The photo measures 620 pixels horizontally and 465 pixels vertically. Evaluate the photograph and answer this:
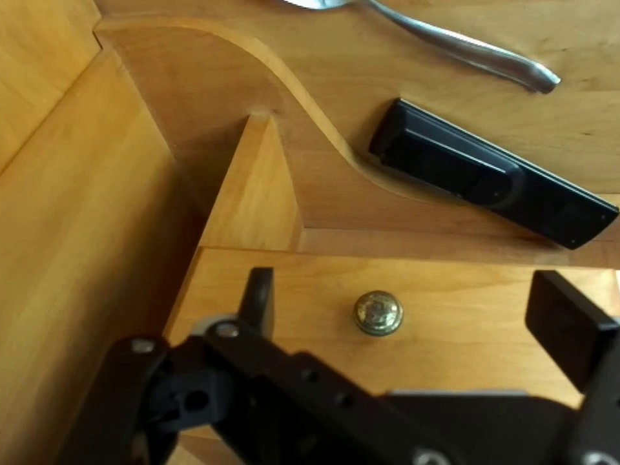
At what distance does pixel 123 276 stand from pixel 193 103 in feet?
0.46

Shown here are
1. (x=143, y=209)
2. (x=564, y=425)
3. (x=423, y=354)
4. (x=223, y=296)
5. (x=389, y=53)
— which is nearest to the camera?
(x=564, y=425)

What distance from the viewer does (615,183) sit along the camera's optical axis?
14.76 inches

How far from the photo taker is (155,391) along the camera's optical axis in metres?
0.10

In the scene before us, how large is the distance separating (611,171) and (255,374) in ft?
1.23

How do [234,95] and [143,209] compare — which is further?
[143,209]

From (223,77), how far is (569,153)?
26.4cm

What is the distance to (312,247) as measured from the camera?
450 millimetres

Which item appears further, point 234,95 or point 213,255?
point 234,95

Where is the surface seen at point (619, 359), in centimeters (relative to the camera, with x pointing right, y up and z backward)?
(6.4, -2.6, -9.8)

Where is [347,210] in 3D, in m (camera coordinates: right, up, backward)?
(0.034, 0.020, -0.434)

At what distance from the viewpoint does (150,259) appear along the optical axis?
0.39m

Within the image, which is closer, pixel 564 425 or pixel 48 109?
pixel 564 425

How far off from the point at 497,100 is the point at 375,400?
30.4 centimetres

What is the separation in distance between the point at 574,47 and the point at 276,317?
24.9 centimetres

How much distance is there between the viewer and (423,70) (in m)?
0.33

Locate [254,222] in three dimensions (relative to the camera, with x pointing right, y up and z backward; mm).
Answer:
(-39, 7, -331)

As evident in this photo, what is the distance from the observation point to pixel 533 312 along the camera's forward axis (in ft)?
0.52

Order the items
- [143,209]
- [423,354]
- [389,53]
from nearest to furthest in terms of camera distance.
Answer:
[423,354]
[389,53]
[143,209]

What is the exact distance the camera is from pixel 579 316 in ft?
0.42

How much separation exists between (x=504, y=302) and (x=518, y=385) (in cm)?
3.8

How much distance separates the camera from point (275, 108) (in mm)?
354

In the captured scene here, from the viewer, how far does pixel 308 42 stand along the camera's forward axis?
12.78 inches
